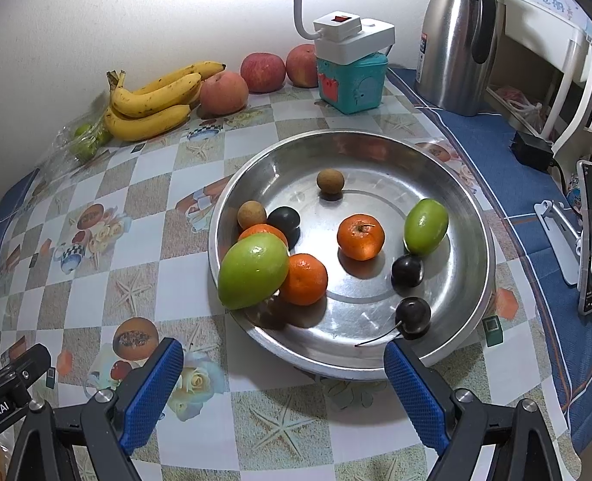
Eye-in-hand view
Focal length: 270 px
Question: Estimate how far from the lens the large green mango at (252, 269) is.
Answer: 0.151 meters

Question: How far is the small green fruit at (425, 226) located from the large green mango at (252, 269)?
Answer: 0.137 meters

Question: Report the depth value at the steel bowl at (469, 212).
Answer: 0.202 meters

Question: Which one is farther, camera-wise: the point at (114, 220) or the small green fruit at (425, 226)?
Answer: The point at (114, 220)

Question: distance camera the point at (448, 357)
Answer: 0.163 meters

Question: ok so the point at (137, 327) and the point at (137, 435), which one is further away from the camera in this shot
Answer: The point at (137, 327)

Question: Give me the range from the camera to the point at (179, 189).
Answer: 0.278 meters

Question: How far from the point at (241, 215) is the steel bowl at (469, 212)?
Answer: 0.202 meters

